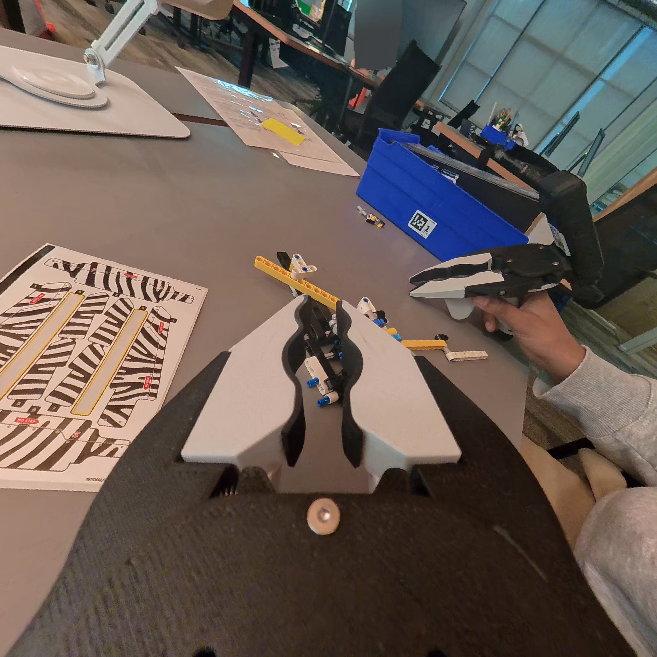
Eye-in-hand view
Input: What's the camera depth reading for point (10, 188), in millimetres? Reply in plain English.
Output: The distance between the lens and point (10, 188) is 204 millimeters.
Input: What's the camera depth reading for point (151, 87), in millimetres? Reply in plain English.
Output: The distance between the lens and point (151, 87) is 415 millimeters.
Input: What's the camera depth reading for point (213, 382), in millimetres? Reply in plain English.
Output: The distance between the lens and point (213, 382) is 84 millimeters.
Input: What's the camera depth reading for point (456, 137), in millimetres? Reply in plain English.
Output: The distance between the lens and point (456, 137) is 1416 millimeters.
Input: What's the camera depth reading for point (584, 259), in millimetres? Reply in plain English.
Output: The distance between the lens and point (584, 259) is 283 millimeters.
Input: What's the camera depth reading for point (627, 127), in millimetres? Reply in plain English.
Output: The distance between the lens and point (627, 127) is 4476 millimeters.
